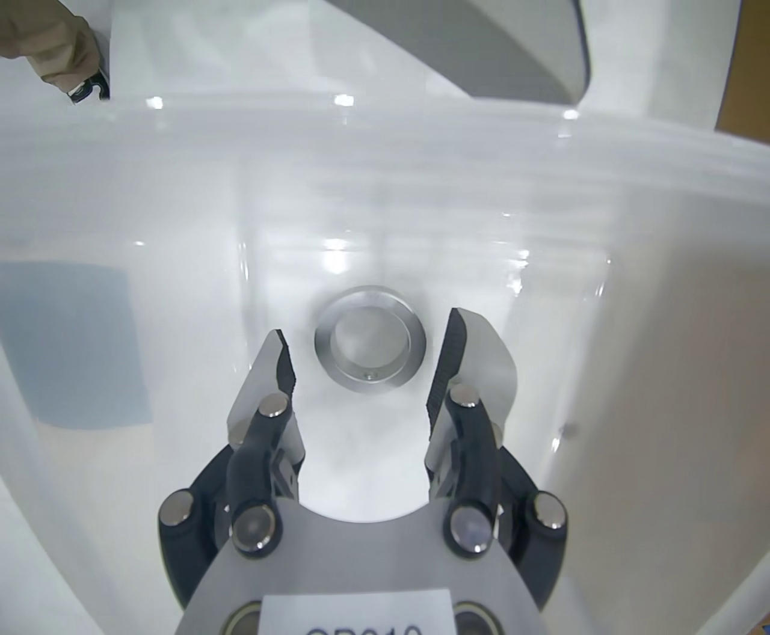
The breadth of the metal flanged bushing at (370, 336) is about 50 millimeters.
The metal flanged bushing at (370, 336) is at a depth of 140 millimeters.
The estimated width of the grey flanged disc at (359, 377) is 51 millimeters.
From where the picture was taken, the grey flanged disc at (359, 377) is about 140 millimeters away.
